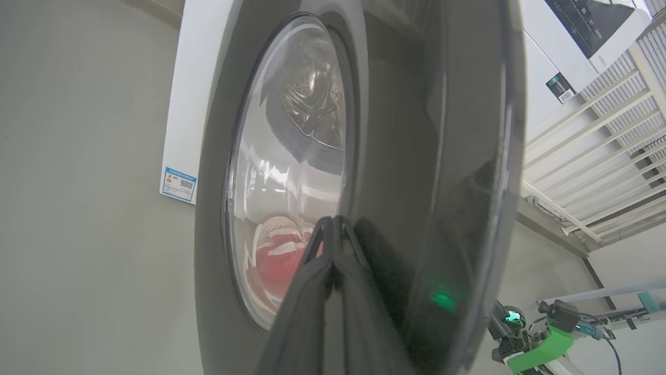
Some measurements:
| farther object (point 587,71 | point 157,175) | point 157,175 |
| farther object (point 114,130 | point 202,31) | point 114,130 |
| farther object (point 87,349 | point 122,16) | point 122,16 |
